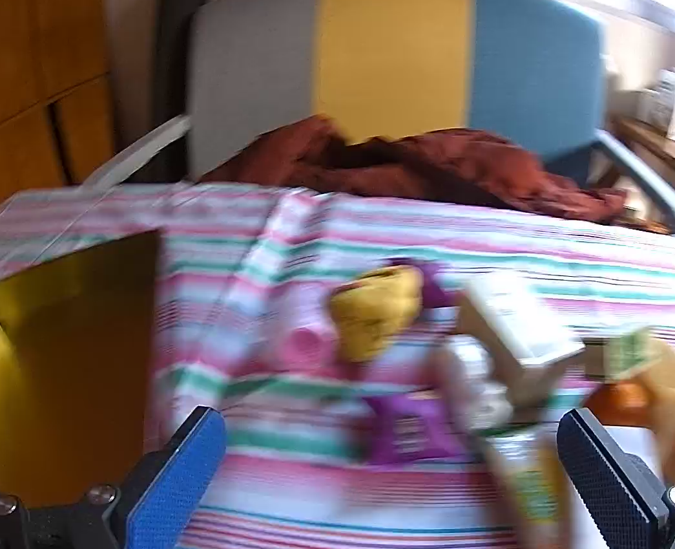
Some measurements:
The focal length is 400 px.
Input: From this vantage point, how far off is the pink roll? [m] Answer in JSON.
Output: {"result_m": 0.265}
Input: Give a pixel on a pale carton, and its distance along the optical axis in m. Answer in JSON.
Output: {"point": [513, 332], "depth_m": 0.246}
Input: How far do you reckon pixel (218, 255) is from pixel (499, 254)? [m] Answer in JSON.
Output: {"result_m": 0.302}
Input: I need to know which is nearer the camera, pixel (483, 99) or pixel (445, 227). Answer in JSON.
Output: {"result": "pixel (445, 227)"}
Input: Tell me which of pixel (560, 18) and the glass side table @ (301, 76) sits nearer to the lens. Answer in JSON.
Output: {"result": null}
